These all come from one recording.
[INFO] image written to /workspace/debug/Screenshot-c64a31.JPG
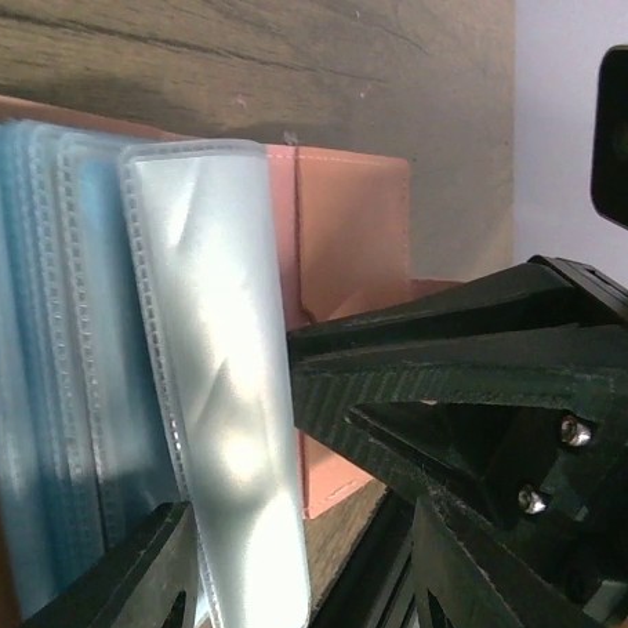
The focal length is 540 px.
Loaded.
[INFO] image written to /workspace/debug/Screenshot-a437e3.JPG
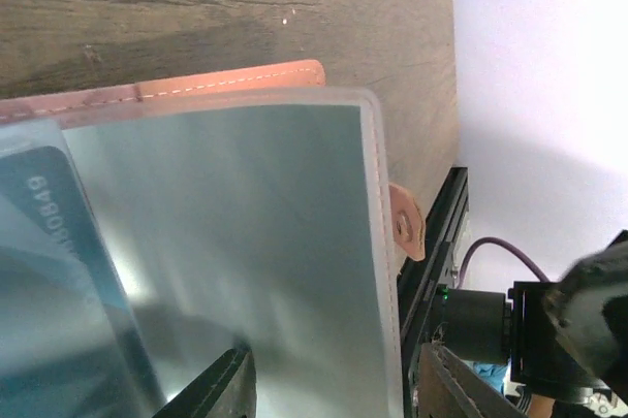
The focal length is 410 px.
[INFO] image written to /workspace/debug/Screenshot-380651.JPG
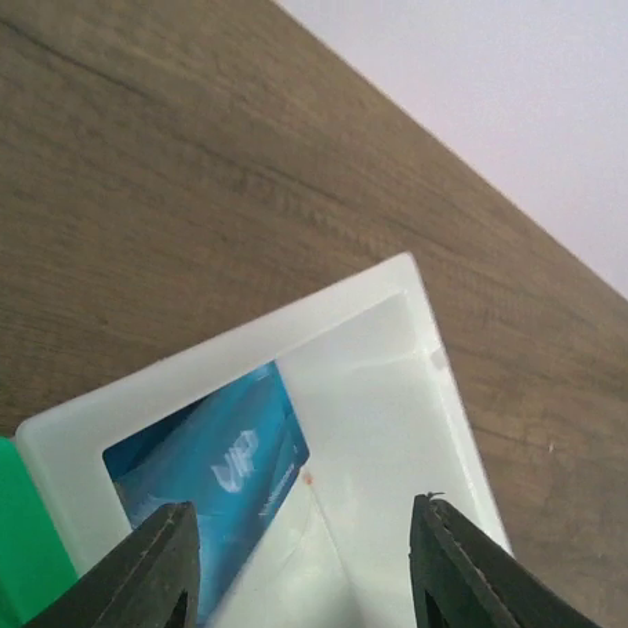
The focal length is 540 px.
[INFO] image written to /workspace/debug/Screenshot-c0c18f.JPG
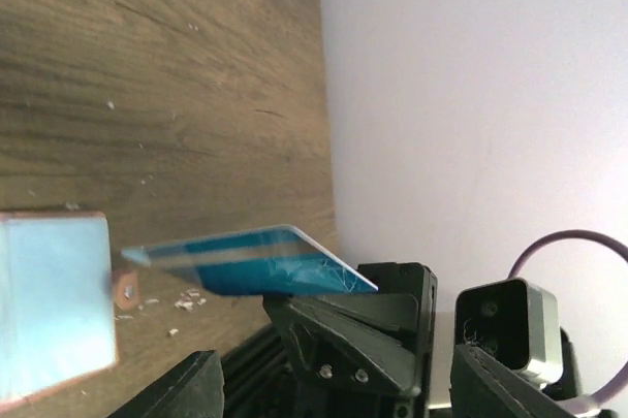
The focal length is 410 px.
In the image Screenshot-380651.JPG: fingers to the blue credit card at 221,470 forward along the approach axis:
6.8 cm.
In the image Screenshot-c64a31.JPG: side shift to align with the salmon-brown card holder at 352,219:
1.5 cm right.
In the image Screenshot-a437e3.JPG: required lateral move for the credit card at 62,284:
Left.
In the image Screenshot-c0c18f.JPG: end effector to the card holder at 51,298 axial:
11.4 cm.
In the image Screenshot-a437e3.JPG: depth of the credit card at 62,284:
6.5 cm.
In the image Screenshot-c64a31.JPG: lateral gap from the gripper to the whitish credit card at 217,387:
1.5 cm left.
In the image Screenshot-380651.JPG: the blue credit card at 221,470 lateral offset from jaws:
2.7 cm left.
